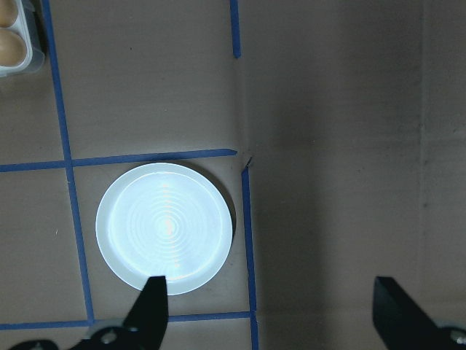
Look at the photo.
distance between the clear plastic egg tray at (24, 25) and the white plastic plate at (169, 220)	29.5cm
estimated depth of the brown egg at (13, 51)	39.1cm
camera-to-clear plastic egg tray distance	40.0cm
